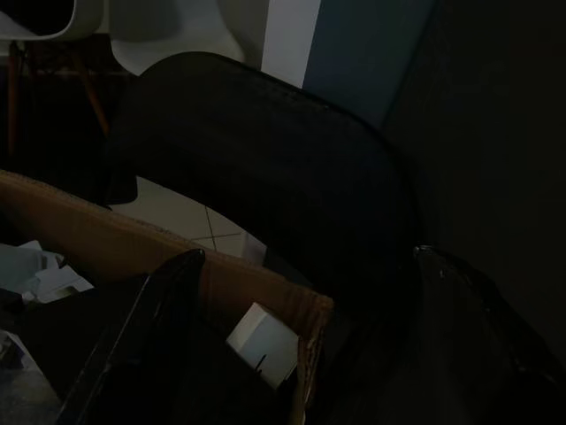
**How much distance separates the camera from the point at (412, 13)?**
38.9 centimeters

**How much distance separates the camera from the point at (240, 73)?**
41.0 centimeters

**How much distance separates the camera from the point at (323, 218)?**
39.2 centimeters

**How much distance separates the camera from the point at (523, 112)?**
29.6 centimeters

